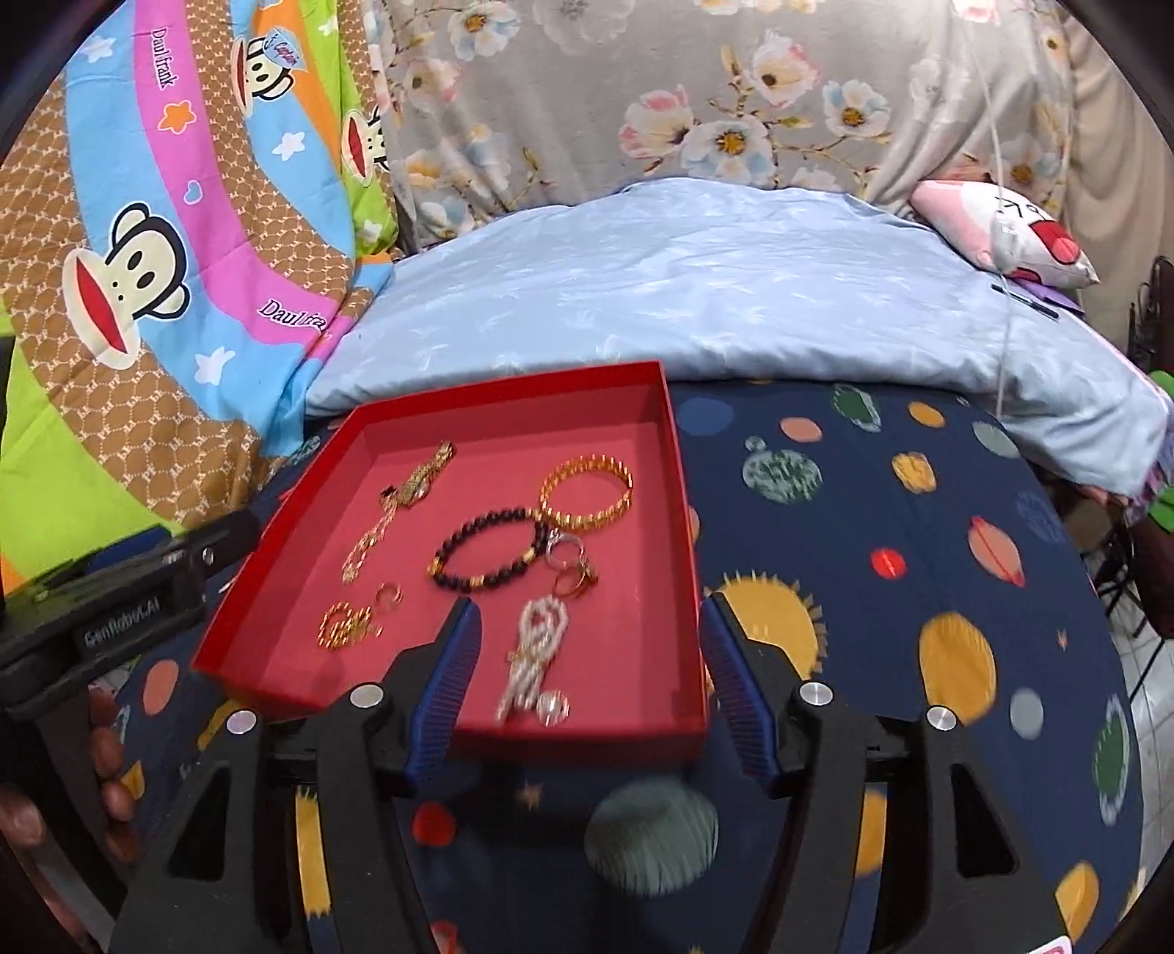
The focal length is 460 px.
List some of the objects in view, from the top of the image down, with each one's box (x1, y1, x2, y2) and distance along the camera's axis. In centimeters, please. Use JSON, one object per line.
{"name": "light blue blanket", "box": [307, 179, 1172, 497], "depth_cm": 46.8}
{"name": "red box", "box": [194, 363, 707, 764], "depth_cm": 18.9}
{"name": "gold chain", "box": [341, 442, 455, 584], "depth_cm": 30.3}
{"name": "gold bracelet", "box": [539, 455, 634, 533], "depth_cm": 25.7}
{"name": "black bead bracelet", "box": [428, 507, 552, 593], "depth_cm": 23.5}
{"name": "ring", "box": [552, 559, 598, 599], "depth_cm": 22.8}
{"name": "ring", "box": [373, 583, 403, 612], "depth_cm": 24.0}
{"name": "ring", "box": [535, 691, 570, 727], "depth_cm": 17.6}

